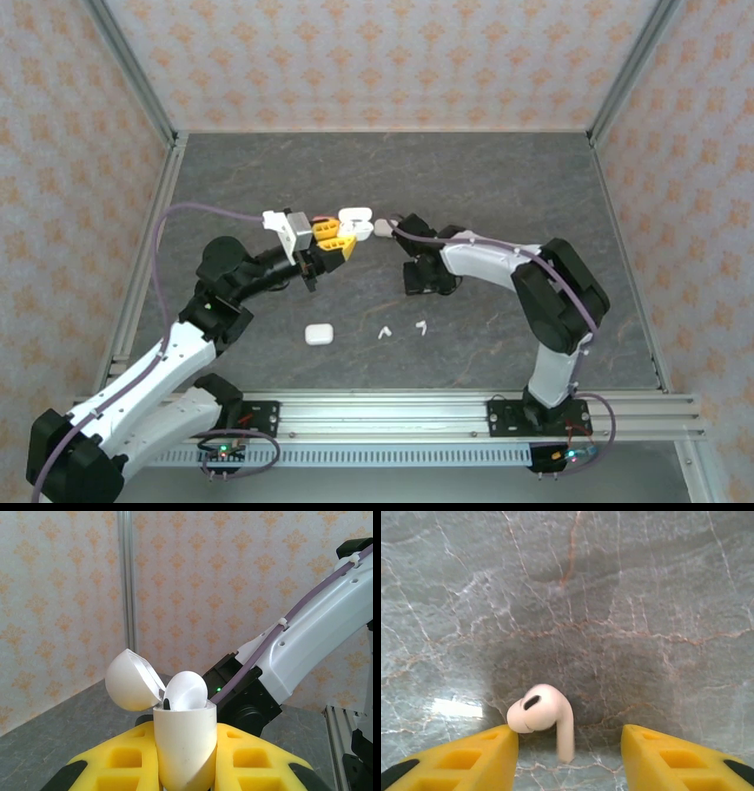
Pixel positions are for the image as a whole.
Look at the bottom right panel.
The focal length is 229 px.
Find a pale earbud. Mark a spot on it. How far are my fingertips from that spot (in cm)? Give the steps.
Where the fingertips would meet: pixel (570, 734), depth ~ 9.3 cm
Pale earbud: pixel (539, 711), depth ~ 8.1 cm
Forward = object depth - fingertip depth = 8.1 - 9.3 = -1.2 cm
Right of the fingertips ~ -1.1 cm
Down from the fingertips ~ -1.3 cm
Distance = sqrt(forward**2 + right**2 + down**2) = sqrt((-1.2)**2 + (-1.1)**2 + (-1.3)**2) = 2.1 cm
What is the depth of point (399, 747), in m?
0.096
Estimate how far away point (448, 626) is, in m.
0.084
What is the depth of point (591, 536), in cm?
7.6
